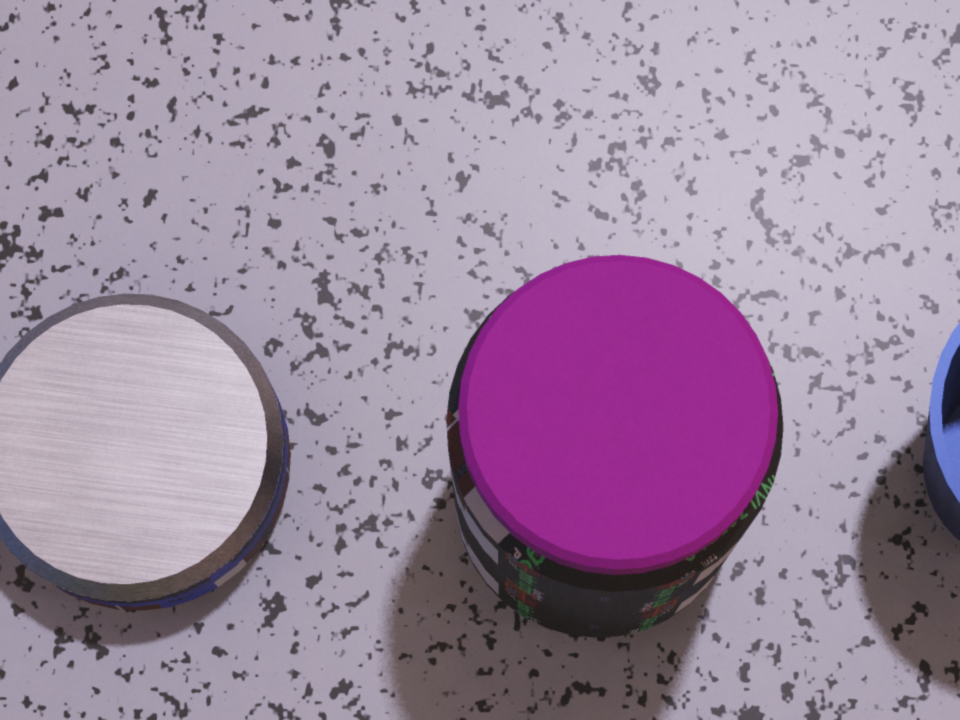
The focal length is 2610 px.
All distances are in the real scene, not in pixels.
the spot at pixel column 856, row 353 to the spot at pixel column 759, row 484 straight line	6 inches
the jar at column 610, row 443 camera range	24 inches
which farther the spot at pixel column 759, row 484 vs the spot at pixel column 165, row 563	The spot at pixel column 165, row 563
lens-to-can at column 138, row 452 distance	28 inches
